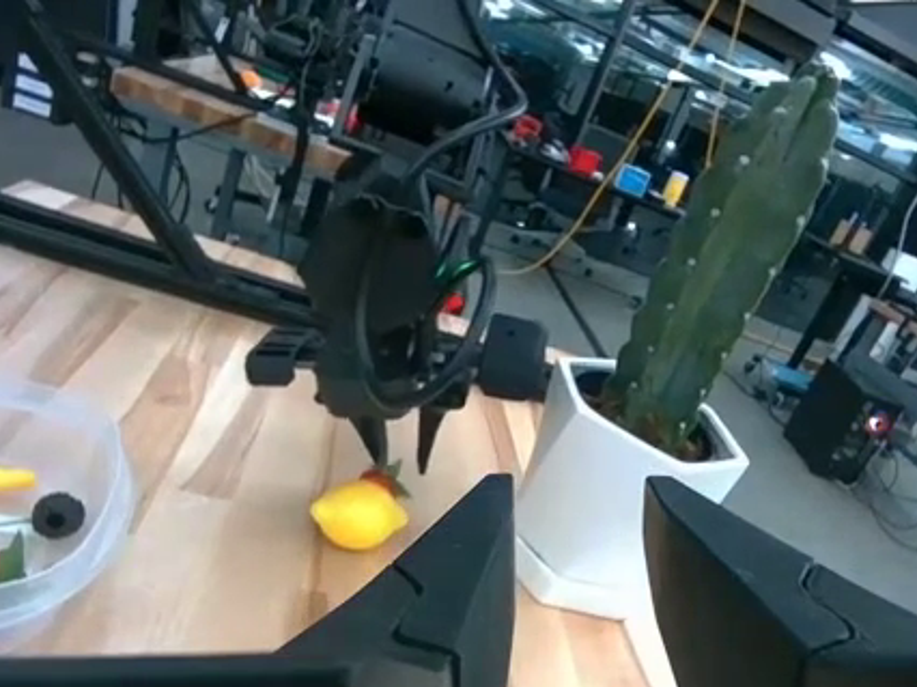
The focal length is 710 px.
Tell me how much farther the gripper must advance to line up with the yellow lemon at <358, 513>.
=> 281mm
